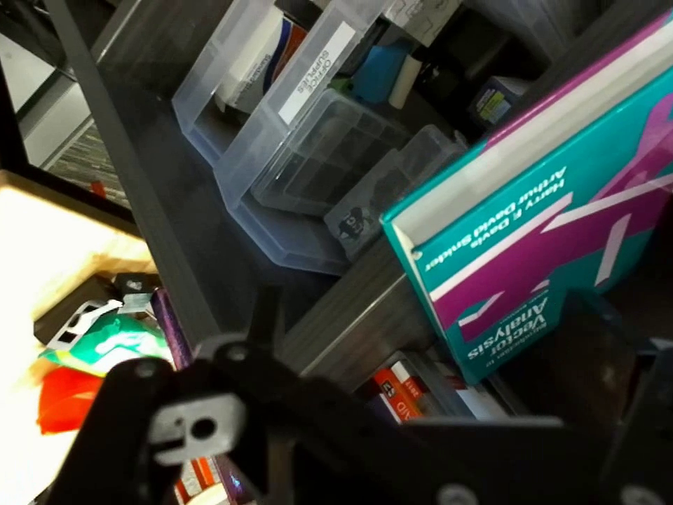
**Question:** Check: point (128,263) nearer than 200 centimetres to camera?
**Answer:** yes

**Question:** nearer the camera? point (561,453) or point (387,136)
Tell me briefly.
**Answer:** Point (561,453) is closer to the camera.

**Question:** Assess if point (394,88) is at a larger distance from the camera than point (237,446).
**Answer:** yes

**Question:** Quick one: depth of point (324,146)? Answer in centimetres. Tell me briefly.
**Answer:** Estimated at 43.0 centimetres.

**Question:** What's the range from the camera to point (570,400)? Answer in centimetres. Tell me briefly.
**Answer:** Looks like 48.6 centimetres.

